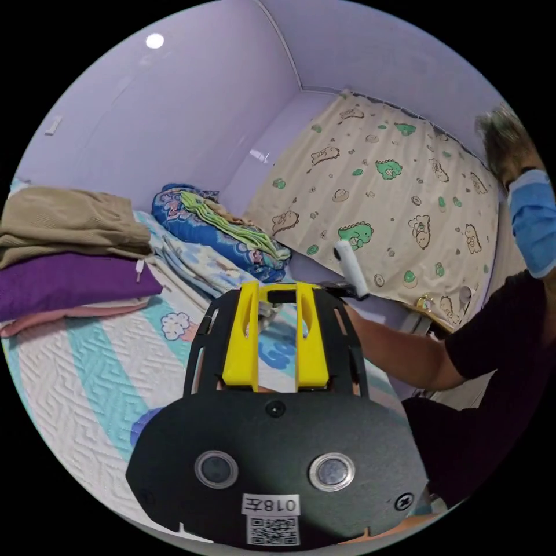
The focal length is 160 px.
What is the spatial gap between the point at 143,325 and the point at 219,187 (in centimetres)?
200.8

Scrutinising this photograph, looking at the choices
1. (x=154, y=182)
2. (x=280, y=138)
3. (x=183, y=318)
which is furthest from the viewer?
(x=280, y=138)

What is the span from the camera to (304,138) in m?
1.40

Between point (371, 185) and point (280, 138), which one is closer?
point (371, 185)

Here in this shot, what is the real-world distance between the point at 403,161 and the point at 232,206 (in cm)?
197.1

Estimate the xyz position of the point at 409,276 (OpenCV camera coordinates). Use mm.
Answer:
(1162, -58, 1190)

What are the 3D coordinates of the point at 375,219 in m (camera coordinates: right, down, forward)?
(0.838, -0.559, 1.239)

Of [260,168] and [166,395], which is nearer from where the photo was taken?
[166,395]

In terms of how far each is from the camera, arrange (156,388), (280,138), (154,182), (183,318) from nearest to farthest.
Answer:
(156,388) → (183,318) → (154,182) → (280,138)

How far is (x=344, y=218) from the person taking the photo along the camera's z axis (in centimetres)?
130.4

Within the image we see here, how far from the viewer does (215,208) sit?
4.289ft

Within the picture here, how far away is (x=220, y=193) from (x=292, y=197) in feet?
3.18

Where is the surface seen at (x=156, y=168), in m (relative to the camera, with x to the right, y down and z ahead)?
(-1.128, -1.044, 1.001)

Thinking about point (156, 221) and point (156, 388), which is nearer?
point (156, 388)

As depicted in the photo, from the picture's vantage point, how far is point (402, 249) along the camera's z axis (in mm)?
1170

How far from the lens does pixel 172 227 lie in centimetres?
106.3

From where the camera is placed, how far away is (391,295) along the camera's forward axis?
1.25 meters

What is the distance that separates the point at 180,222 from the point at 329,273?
4.387ft

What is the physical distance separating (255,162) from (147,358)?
2229 mm

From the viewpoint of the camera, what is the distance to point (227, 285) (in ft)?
1.64

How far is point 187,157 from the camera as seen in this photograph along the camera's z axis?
1.19 m

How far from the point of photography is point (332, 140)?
130.8 centimetres

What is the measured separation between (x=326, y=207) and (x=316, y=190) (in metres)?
0.20
